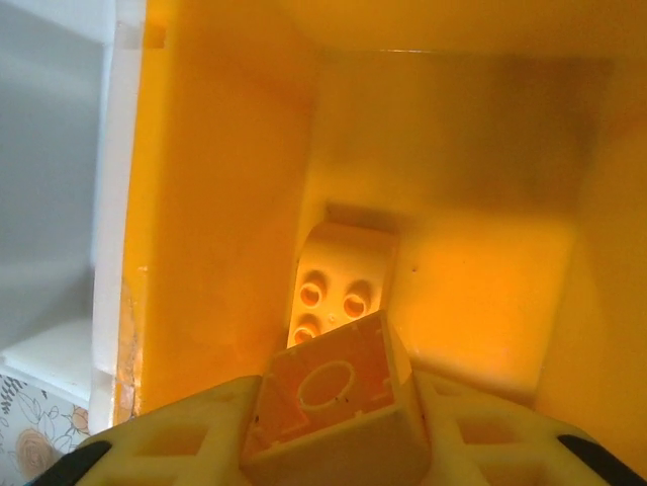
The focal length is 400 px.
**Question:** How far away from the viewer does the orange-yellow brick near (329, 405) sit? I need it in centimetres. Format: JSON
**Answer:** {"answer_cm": 7.2}

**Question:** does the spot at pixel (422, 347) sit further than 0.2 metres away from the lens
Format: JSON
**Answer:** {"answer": false}

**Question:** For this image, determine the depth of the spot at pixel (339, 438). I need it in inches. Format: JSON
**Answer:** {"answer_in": 2.5}

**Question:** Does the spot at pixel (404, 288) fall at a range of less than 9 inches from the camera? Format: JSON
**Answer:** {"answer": true}

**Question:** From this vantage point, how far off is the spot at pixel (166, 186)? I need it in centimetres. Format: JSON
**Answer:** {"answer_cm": 9.6}

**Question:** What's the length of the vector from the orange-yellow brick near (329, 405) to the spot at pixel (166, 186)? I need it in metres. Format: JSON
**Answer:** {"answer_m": 0.063}

